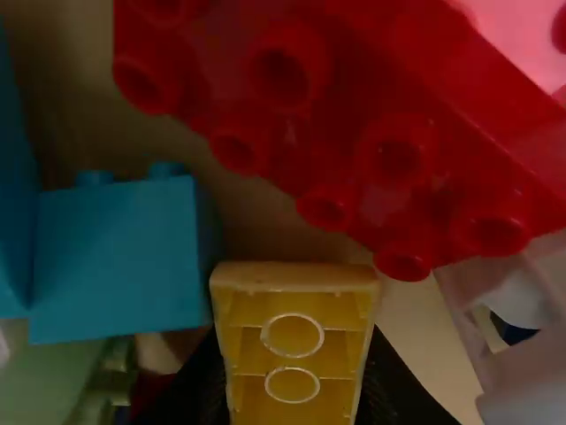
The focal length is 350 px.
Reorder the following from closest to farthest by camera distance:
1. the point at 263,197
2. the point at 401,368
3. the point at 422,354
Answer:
1. the point at 401,368
2. the point at 263,197
3. the point at 422,354

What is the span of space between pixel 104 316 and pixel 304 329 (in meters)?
0.04

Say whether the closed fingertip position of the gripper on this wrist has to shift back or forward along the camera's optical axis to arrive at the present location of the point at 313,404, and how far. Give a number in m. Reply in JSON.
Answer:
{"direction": "back", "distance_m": 0.018}

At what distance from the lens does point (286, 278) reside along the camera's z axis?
64mm

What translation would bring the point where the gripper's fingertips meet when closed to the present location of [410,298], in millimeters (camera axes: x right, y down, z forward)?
(34, -11, 4)

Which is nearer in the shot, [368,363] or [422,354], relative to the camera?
[368,363]

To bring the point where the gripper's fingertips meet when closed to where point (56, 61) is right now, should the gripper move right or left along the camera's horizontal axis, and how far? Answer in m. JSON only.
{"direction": "left", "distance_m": 0.054}

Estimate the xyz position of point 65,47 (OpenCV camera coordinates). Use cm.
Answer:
(-5.0, -3.7, 7.6)

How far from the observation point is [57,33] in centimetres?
7.4

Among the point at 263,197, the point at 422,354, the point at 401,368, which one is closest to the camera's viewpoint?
the point at 401,368

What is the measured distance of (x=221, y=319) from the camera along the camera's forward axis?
67 millimetres

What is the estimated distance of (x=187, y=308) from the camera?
0.07 meters

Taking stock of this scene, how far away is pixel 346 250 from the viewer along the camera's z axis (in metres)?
0.09

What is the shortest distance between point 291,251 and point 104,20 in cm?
6.8

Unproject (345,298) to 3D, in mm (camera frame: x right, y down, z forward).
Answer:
(11, 16, 66)

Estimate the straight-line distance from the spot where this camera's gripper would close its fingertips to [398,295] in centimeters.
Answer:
3.3

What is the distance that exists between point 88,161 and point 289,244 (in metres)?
0.06

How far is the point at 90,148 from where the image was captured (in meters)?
0.09

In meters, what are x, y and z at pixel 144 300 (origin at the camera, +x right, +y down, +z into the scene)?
(-0.029, 0.017, 0.068)

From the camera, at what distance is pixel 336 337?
0.07 m

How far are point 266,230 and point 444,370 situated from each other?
75 mm

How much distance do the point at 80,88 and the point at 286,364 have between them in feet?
0.25

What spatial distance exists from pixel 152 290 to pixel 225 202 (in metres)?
0.03

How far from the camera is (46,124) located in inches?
3.36

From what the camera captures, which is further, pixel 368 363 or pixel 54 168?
pixel 54 168

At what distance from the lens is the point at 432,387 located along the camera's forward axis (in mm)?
115

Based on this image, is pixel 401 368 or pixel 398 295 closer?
pixel 401 368
